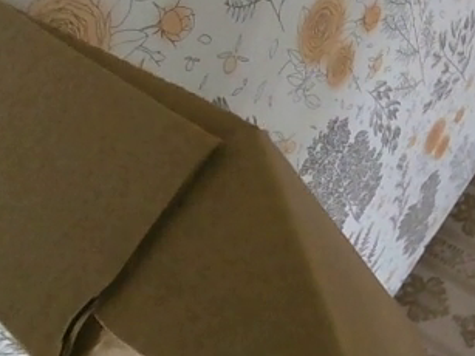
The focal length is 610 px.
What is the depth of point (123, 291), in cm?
8.8
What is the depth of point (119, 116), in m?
0.096
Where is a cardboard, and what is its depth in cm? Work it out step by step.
Position in the image: (132, 228)
Endpoints: (28, 350), (168, 85)
Size in pixels = sqrt((168 - 28)**2 + (350 - 85)**2) = 300 px
True size ~ 4.6 cm
Distance from the camera = focal length * true size / size in pixels = 610 * 4.6 / 300 = 9.4 cm
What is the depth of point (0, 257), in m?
0.096
